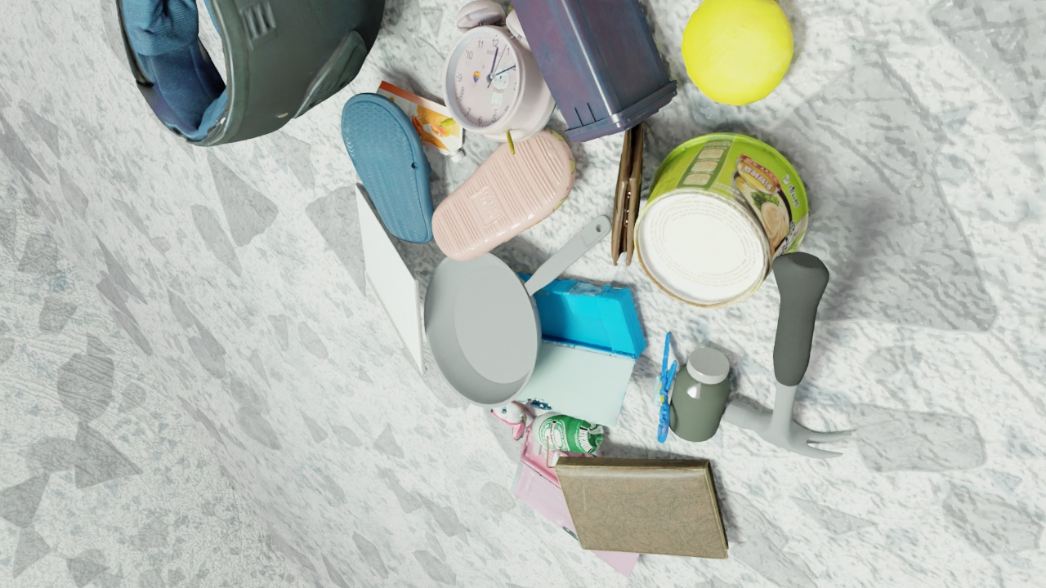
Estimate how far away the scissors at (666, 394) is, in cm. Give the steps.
Opposite edges: (671, 339), (657, 438)
Actual span across the line of sight: about 11.4 cm
Span in the image = sqrt((671 - 657)^2 + (438 - 339)^2) = 100 px
Focal length: about 750 px
Depth = focal length * actual span / span in the image = 750 * 11.4 / 100 = 85.5 cm
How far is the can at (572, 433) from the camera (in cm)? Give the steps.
Opposite edges: (531, 426), (601, 442)
Actual span across the line of sight: about 10.0 cm
Span in the image = sqrt((601 - 531)^2 + (442 - 426)^2) = 72 px
Depth = focal length * actual span / span in the image = 750 * 10.0 / 72 = 104.2 cm
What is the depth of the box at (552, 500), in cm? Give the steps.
Opposite edges: (522, 435), (629, 574)
Actual span across the line of sight: about 26.3 cm
Span in the image = sqrt((629 - 522)^2 + (574 - 435)^2) = 175 px
Depth = focal length * actual span / span in the image = 750 * 26.3 / 175 = 112.7 cm
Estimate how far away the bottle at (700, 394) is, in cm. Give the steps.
Opposite edges: (710, 347), (690, 441)
Actual span across the line of sight: about 10.7 cm
Span in the image = sqrt((710 - 690)^2 + (441 - 347)^2) = 96 px
Depth = focal length * actual span / span in the image = 750 * 10.7 / 96 = 83.6 cm
